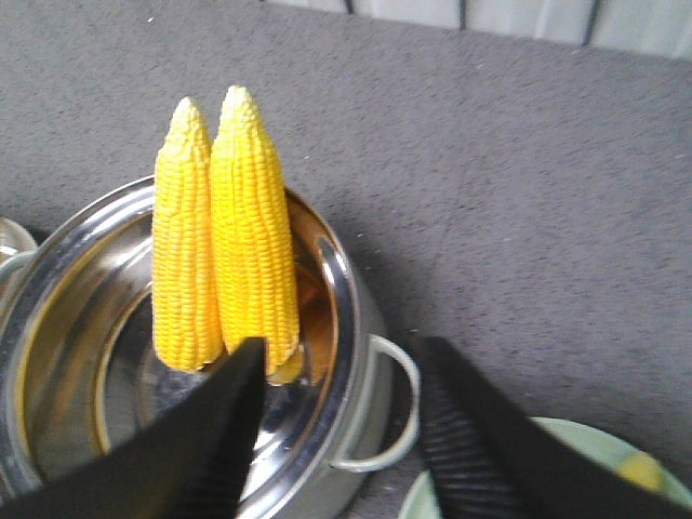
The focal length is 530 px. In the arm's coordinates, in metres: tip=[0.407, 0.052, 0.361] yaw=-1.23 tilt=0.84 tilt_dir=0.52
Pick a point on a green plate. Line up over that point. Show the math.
Green plate: at (599, 446)
Where the gripper would land: (404, 447)
Offset right in the picture ~ 0.113 m
Offset up in the picture ~ 0.008 m
Picture right, in the arm's axes = (cos(yaw), sin(yaw)) = (cos(-1.23), sin(-1.23)) = (0.334, -0.942)
Picture up, in the arm's axes = (-sin(yaw), cos(yaw)) = (0.942, 0.334)
Move = offset right * picture right + offset up * picture up = 0.113 * (0.334, -0.942) + 0.008 * (0.942, 0.334) = (0.045, -0.104) m
New position = tip + move = (0.407, 0.052) + (0.045, -0.104) = (0.452, -0.052) m
Length of the move = sqrt(0.045**2 + (-0.104)**2) = 0.113 m
Lined up to begin with (within 0.02 m)? 0.113 >= 0.02, so no
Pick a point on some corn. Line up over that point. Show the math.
Corn: at (188, 341)
Where the gripper would land: (404, 447)
Offset right in the picture ~ -0.142 m
Offset up in the picture ~ 0.069 m
Picture right, in the arm's axes = (cos(yaw), sin(yaw)) = (cos(-1.23), sin(-1.23)) = (0.334, -0.942)
Picture up, in the arm's axes = (-sin(yaw), cos(yaw)) = (0.942, 0.334)
Move = offset right * picture right + offset up * picture up = -0.142 * (0.334, -0.942) + 0.069 * (0.942, 0.334) = (0.018, 0.157) m
New position = tip + move = (0.407, 0.052) + (0.018, 0.157) = (0.425, 0.209) m
Length of the move = sqrt(0.018**2 + 0.157**2) = 0.158 m
Lined up to begin with (within 0.02 m)? 0.158 >= 0.02, so no
